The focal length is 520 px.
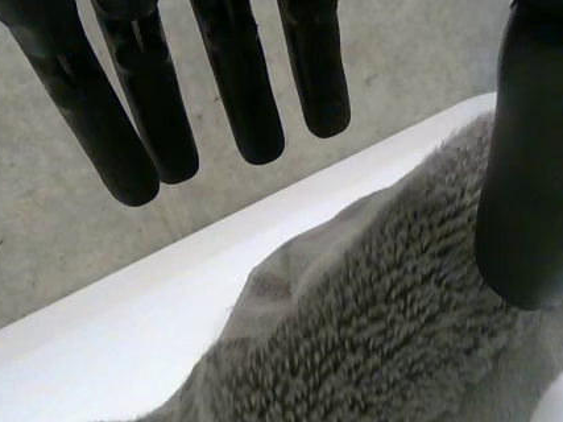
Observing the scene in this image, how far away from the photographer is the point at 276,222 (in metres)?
0.656

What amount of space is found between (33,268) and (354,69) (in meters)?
0.576

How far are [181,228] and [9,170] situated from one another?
0.760ft

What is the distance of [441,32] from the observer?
0.955 m

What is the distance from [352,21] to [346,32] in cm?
2.3

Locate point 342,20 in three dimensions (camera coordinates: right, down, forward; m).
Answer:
(0.099, -0.309, 0.851)

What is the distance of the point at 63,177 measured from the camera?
0.675 meters

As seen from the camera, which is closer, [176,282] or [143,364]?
[143,364]

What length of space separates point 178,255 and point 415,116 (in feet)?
1.710

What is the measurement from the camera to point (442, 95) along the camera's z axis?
0.975 meters

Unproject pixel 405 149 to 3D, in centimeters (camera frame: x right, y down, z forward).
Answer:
(18.9, -9.3, 78.8)

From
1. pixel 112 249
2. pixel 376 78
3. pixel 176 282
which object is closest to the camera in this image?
pixel 176 282

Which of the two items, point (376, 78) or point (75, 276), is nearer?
point (75, 276)

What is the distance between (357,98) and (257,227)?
347 millimetres

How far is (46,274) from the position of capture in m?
0.676

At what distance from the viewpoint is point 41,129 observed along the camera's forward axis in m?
0.657

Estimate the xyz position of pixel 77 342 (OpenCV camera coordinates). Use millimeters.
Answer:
(-201, 130, 510)

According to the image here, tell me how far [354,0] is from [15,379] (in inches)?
28.62

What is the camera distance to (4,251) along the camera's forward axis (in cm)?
65.0

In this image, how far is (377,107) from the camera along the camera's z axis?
0.906 m

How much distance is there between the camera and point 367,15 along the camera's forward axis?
87.3 cm

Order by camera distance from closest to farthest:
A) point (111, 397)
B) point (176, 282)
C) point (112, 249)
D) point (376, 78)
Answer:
1. point (111, 397)
2. point (176, 282)
3. point (112, 249)
4. point (376, 78)
